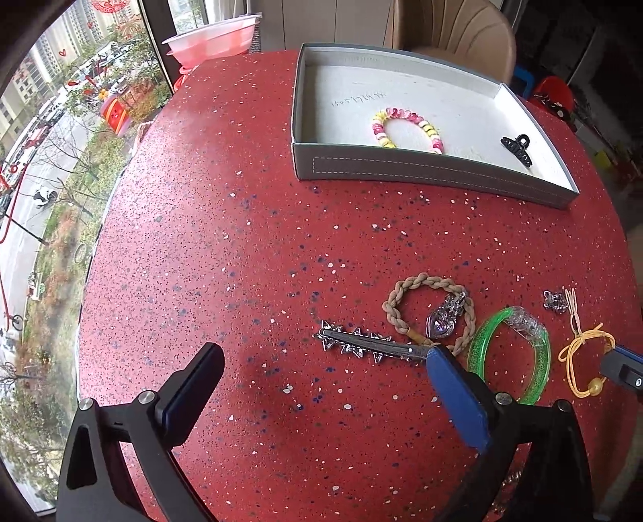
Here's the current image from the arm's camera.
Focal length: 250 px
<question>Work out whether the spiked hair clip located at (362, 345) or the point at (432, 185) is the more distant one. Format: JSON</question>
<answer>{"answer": "point at (432, 185)"}</answer>
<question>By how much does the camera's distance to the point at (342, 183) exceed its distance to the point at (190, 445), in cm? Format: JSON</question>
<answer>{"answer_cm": 5.9}</answer>
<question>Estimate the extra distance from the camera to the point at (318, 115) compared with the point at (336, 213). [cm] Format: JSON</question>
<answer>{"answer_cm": 2.9}</answer>
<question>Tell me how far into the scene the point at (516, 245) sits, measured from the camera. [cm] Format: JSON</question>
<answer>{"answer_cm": 15.6}</answer>
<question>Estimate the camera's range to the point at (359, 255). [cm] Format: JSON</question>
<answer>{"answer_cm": 14.8}</answer>
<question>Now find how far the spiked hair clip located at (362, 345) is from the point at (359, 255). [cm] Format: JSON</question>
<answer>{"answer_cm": 5.4}</answer>
